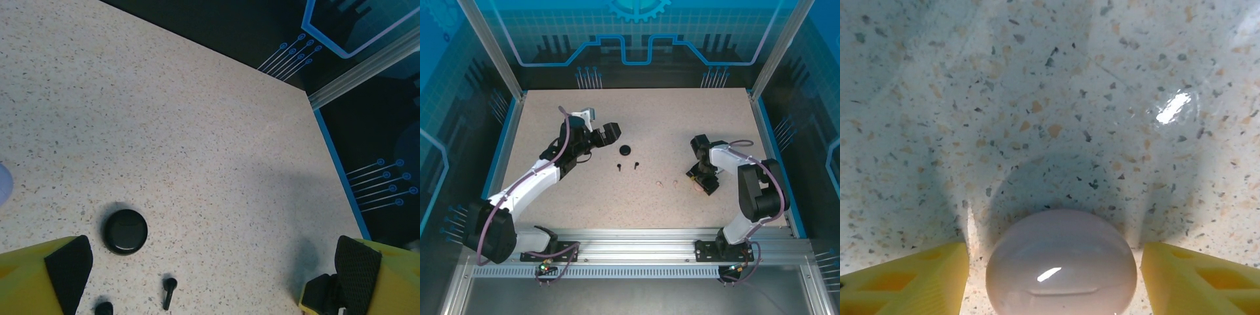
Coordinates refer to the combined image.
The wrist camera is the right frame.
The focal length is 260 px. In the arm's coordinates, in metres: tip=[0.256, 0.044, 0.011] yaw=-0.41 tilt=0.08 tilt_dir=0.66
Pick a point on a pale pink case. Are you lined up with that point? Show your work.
Pale pink case: pixel (1061, 279)
Going straight down, the gripper lands at: (1054, 255)
Gap right in the picture ≈ 0.001 m
Gap up in the picture ≈ 0.007 m (measured in the arm's xy plane; from this camera angle, the point appears below the landing spot)
Picture right, in the arm's axes = (cos(yaw), sin(yaw)) = (cos(-0.41), sin(-0.41)) = (0.917, -0.399)
Picture up, in the arm's axes = (-sin(yaw), cos(yaw)) = (0.399, 0.917)
Move = gap right × picture right + gap up × picture up = 0.001 × (0.917, -0.399) + 0.007 × (0.399, 0.917) = (0.004, 0.006) m
Target = tip + move = (0.256, 0.044) + (0.004, 0.006) = (0.260, 0.050) m
Distance to move = √(0.004² + 0.006²) = 0.007 m
Lined up (within 0.02 m)? 0.007 < 0.02, so yes
